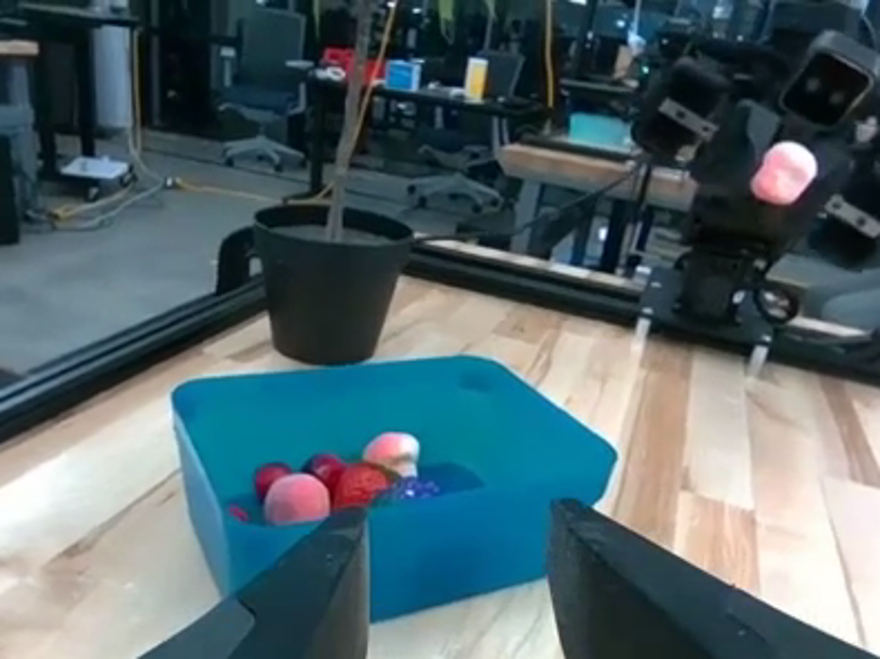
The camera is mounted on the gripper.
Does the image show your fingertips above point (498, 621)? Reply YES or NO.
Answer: YES.
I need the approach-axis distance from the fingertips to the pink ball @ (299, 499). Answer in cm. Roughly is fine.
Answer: ~21 cm.
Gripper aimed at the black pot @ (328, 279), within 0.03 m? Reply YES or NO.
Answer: NO.
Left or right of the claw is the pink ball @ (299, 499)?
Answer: Left.
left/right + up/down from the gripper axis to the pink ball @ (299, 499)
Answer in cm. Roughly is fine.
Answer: Left by 5 cm, down by 10 cm.
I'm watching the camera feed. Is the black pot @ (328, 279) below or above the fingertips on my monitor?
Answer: Above.
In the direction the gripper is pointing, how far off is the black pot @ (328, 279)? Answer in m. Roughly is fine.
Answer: ~0.42 m.
